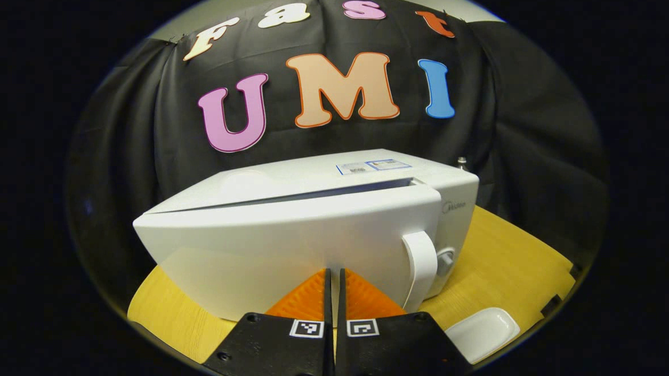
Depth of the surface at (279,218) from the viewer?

0.114 m

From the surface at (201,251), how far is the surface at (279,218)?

0.087 m

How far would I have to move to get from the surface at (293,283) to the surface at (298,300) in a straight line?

0.049 m

